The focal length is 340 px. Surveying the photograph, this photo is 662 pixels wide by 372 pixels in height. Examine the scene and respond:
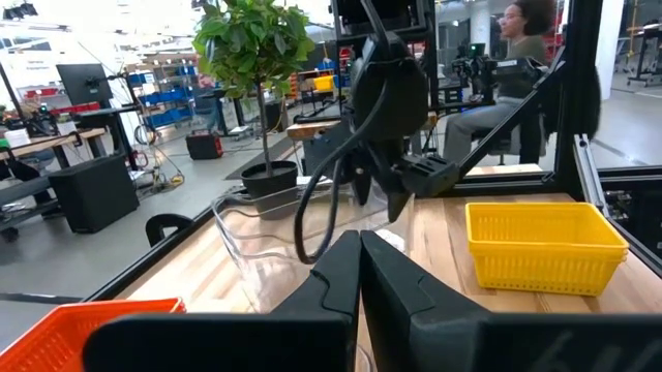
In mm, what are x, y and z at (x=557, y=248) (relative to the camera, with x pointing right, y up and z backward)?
(246, -65, -365)

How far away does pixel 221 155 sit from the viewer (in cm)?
555.1

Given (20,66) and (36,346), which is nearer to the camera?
(36,346)

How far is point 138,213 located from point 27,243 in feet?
3.279

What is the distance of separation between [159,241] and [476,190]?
27.03 inches

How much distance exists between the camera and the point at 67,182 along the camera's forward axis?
3.185 meters

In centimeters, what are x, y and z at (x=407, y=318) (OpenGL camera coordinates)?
(1.3, -2.3, -6.0)

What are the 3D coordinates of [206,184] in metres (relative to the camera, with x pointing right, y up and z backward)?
(-1.628, 0.060, -4.285)

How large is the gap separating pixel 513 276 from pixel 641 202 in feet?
1.512

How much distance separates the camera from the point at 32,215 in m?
3.571

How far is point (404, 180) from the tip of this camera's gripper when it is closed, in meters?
0.227

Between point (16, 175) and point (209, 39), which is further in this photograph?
point (16, 175)

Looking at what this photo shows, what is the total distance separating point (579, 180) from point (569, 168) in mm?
28

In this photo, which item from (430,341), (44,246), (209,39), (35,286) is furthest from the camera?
(44,246)

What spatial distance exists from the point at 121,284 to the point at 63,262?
116.80 inches

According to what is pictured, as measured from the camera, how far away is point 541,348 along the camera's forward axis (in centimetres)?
3.6

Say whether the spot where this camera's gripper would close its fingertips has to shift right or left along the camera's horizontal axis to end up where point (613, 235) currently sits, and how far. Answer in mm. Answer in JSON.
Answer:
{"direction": "right", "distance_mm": 305}

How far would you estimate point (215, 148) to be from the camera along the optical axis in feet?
17.879

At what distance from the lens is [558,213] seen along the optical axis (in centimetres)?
46.3

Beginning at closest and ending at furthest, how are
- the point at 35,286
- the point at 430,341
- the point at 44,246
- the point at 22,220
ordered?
the point at 430,341 < the point at 35,286 < the point at 44,246 < the point at 22,220

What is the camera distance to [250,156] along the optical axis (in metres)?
5.265

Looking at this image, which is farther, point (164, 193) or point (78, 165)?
point (164, 193)

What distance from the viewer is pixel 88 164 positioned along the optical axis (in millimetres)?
3341

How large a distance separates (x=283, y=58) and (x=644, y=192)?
0.737 m

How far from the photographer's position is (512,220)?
487mm

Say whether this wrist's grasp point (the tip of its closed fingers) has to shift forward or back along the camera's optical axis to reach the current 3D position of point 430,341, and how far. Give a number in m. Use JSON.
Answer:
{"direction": "back", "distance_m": 0.059}

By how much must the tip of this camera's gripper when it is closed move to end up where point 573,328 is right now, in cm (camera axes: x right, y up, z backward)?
(1.5, 0.4, 7.5)
